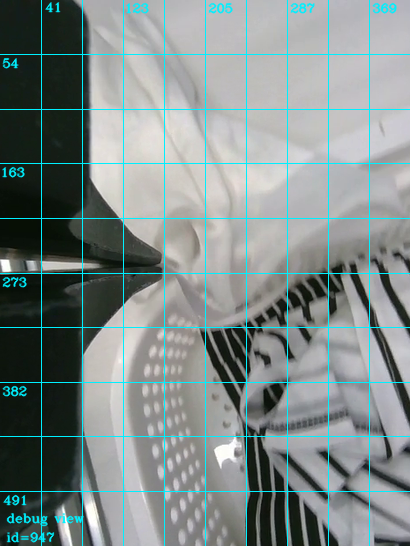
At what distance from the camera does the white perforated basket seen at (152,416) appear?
The white perforated basket seen at (152,416) is at a depth of 20.7 cm.

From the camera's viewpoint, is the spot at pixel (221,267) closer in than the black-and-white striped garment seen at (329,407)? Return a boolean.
false

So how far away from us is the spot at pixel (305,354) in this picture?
The depth at the spot at pixel (305,354) is 21.2 cm.

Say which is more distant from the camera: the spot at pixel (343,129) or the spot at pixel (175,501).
Ranking the spot at pixel (343,129) and the spot at pixel (175,501) by depth, the farther comes out as the spot at pixel (343,129).

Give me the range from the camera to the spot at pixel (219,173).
In camera coordinates, the spot at pixel (219,173) has a depth of 30.8 cm.

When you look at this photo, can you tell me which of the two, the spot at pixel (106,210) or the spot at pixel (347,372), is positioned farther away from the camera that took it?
Looking at the spot at pixel (106,210) and the spot at pixel (347,372), the one further back is the spot at pixel (347,372).

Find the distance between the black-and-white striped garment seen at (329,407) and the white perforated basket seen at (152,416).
Straight-line distance, the black-and-white striped garment seen at (329,407) to the white perforated basket seen at (152,416): 10.2 cm.

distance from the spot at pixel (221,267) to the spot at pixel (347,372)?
The spot at pixel (221,267) and the spot at pixel (347,372) sit about 11.6 cm from each other.

